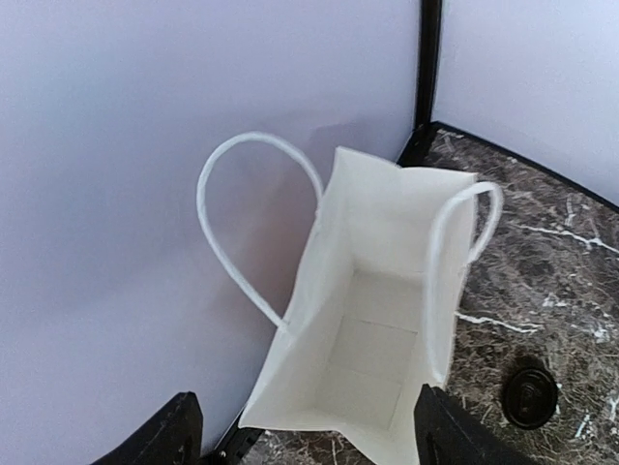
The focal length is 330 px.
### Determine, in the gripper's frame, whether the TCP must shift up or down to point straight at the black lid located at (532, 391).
Down.

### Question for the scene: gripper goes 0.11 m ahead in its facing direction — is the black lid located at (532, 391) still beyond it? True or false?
True.

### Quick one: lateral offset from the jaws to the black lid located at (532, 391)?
0.315 m right.

